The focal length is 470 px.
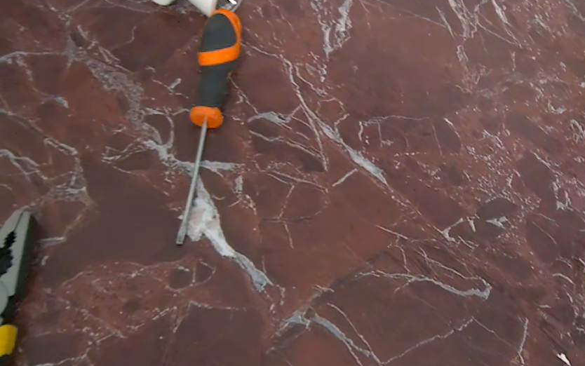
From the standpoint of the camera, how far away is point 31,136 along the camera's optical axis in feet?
1.012

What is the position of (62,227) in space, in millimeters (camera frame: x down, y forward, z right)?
(22, 290, -123)

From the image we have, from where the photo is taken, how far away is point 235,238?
0.983 feet

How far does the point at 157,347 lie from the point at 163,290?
28mm

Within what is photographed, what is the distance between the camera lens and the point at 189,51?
1.132ft

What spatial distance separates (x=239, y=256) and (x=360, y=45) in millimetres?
183

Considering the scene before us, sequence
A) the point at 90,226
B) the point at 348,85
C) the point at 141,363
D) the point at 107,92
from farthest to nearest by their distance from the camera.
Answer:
the point at 348,85, the point at 107,92, the point at 90,226, the point at 141,363

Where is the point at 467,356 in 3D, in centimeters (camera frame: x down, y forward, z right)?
(10.2, 28.9, 11.1)

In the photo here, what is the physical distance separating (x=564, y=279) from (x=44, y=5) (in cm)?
40.0

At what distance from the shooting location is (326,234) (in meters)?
0.307

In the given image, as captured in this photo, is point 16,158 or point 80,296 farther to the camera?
point 16,158

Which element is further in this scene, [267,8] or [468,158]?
[267,8]

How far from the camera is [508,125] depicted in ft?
1.183

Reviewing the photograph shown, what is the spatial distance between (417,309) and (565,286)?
11.7 centimetres

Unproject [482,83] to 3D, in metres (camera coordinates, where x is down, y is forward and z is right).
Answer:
(-0.079, 0.373, 0.162)

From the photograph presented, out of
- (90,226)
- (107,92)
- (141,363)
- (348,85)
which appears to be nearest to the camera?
(141,363)

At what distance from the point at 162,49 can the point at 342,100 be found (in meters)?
0.129

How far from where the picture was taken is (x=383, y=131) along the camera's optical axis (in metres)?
0.342

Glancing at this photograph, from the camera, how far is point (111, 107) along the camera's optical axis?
32.2 centimetres

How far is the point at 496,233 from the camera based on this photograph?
0.323 metres

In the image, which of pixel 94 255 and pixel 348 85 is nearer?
pixel 94 255

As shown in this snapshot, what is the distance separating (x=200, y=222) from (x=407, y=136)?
156 mm

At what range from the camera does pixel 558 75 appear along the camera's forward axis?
0.390m
